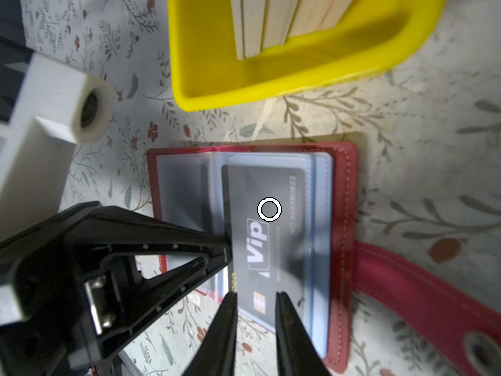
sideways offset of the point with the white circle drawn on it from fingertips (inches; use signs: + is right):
+0.2
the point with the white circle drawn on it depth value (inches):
4.2
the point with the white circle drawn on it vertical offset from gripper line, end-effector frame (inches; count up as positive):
+1.2
